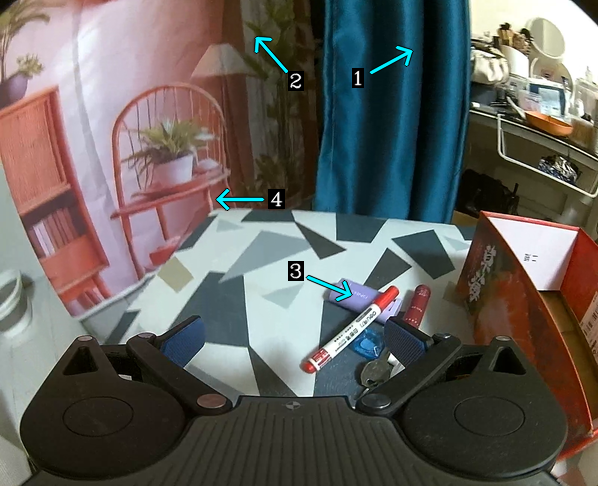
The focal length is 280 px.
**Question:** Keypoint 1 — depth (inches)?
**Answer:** 14.5 in

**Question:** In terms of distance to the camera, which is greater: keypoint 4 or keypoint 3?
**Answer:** keypoint 4

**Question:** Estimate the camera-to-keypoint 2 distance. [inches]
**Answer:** 32.9 in

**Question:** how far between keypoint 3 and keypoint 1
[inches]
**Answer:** 16.9 in

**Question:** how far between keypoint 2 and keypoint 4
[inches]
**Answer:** 26.0 in

